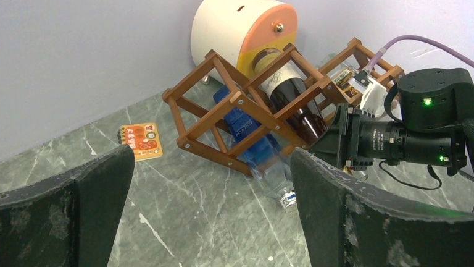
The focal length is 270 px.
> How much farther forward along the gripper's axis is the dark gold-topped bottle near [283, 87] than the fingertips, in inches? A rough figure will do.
11
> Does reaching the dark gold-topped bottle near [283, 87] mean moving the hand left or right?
right
